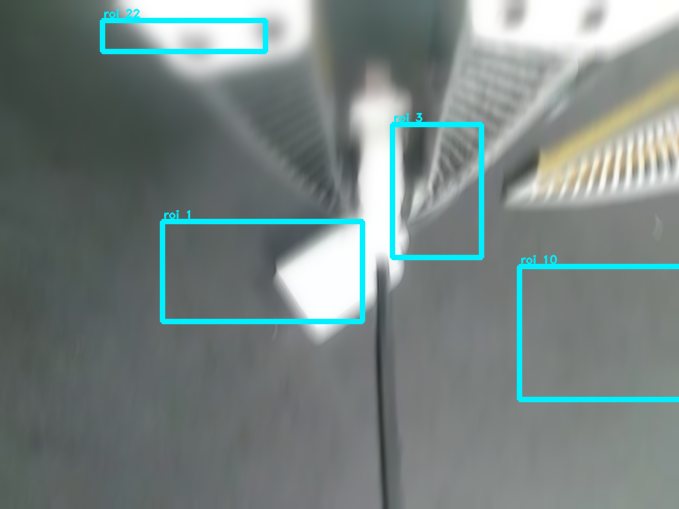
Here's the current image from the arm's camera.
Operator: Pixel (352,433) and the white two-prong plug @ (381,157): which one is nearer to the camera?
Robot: The white two-prong plug @ (381,157).
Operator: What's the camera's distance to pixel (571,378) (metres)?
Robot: 0.332 m.
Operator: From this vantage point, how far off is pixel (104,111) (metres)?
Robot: 0.165 m.
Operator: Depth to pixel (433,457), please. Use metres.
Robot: 0.305 m.
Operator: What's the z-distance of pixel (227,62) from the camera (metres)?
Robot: 0.079 m.
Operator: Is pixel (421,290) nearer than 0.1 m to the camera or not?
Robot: No.
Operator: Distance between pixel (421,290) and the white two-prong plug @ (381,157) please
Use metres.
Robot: 0.142 m.
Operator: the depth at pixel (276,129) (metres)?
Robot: 0.097 m.
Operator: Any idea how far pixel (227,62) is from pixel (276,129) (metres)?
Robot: 0.019 m.
